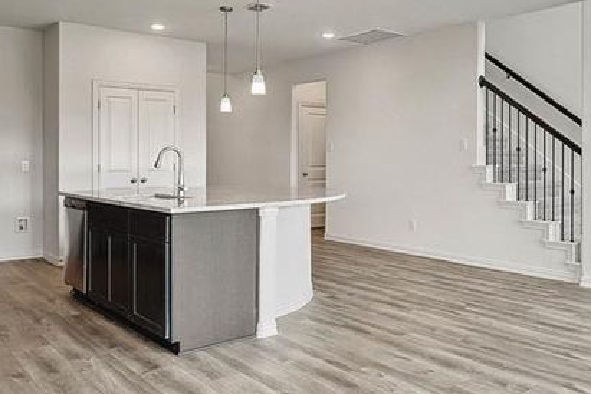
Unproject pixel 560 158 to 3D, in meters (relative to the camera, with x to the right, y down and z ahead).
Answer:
(3.13, -0.45, 7.07)

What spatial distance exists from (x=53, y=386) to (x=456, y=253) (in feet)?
15.0

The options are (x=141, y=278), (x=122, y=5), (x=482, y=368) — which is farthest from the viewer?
(x=122, y=5)

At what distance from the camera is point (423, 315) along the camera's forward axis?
4.63 m

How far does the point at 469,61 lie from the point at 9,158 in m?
5.18

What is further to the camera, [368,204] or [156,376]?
[368,204]

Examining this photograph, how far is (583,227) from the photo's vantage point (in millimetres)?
5573

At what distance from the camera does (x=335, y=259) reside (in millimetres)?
7162

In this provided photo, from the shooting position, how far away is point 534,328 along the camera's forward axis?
423cm

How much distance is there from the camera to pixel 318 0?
563 cm

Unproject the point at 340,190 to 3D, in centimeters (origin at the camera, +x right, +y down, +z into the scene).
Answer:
(64, -10, 865)

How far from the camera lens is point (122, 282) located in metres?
4.47

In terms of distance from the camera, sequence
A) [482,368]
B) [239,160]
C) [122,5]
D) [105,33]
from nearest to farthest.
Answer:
[482,368]
[122,5]
[105,33]
[239,160]

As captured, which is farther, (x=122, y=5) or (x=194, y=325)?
(x=122, y=5)

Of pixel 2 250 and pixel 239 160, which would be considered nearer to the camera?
pixel 2 250

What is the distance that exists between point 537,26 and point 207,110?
5.59 metres

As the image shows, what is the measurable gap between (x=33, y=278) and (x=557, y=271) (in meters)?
5.01

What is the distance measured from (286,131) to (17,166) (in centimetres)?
369

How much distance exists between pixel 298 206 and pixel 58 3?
3203 millimetres

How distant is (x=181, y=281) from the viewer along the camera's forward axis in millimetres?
3902

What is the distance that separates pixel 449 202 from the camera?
22.6 ft

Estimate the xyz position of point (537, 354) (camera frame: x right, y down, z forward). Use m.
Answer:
(1.46, 0.94, 3.69)

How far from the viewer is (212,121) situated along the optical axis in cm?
1070
